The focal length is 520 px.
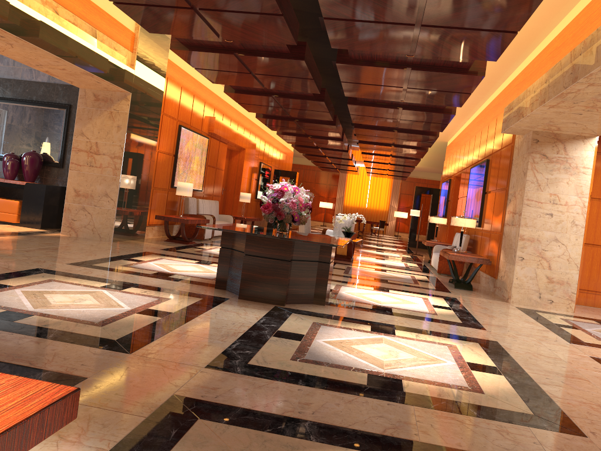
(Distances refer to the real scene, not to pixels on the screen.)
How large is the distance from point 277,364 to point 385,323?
2.12m

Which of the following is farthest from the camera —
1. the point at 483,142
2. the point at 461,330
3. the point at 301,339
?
the point at 483,142

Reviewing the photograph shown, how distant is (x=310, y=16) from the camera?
842 cm

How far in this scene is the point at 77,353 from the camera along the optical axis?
10.7ft

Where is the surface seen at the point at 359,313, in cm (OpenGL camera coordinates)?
(65, -120, -574)

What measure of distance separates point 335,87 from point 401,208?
2048cm

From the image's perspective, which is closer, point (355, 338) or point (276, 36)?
point (355, 338)

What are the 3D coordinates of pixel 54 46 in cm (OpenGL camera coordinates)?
(-341, 220, -720)

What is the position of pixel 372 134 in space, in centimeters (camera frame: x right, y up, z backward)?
(199, 191, -1424)

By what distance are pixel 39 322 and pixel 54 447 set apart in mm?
1974

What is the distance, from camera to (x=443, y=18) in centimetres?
556

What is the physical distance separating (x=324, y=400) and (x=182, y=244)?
8054 mm

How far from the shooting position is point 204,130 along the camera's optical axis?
13627 mm

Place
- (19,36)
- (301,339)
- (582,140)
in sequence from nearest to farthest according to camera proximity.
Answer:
(301,339), (19,36), (582,140)

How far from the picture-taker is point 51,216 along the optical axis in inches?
405

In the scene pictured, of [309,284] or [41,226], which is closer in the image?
[309,284]

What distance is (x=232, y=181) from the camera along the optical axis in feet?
56.7

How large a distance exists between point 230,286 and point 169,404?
3367 millimetres

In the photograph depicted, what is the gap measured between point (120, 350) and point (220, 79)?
7.28 metres

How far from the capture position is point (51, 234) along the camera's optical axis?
9433 millimetres

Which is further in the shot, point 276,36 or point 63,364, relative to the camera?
point 276,36

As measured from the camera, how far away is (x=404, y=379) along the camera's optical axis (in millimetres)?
3594

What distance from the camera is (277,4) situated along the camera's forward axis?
18.9 feet
